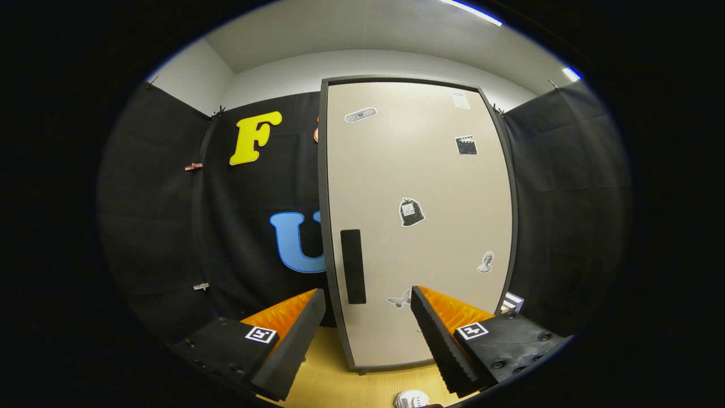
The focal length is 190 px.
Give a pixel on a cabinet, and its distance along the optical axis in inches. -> (419,221), 12 inches
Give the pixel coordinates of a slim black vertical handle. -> (353,266)
